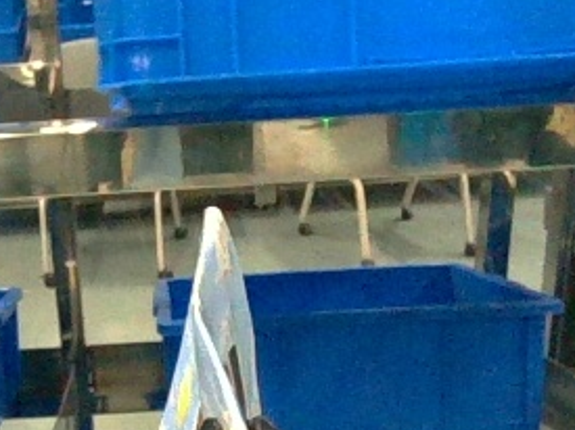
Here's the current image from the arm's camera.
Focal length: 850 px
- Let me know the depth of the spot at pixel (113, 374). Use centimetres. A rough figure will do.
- 130 centimetres
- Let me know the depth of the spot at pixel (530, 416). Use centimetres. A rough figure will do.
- 106 centimetres
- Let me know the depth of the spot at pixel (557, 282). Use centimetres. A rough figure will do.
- 131 centimetres
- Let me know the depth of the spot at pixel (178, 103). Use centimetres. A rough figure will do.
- 48 centimetres
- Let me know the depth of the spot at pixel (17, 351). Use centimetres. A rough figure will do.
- 119 centimetres
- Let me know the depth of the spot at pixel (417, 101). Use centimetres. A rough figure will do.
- 50 centimetres
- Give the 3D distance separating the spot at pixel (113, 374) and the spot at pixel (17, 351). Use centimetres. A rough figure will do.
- 17 centimetres
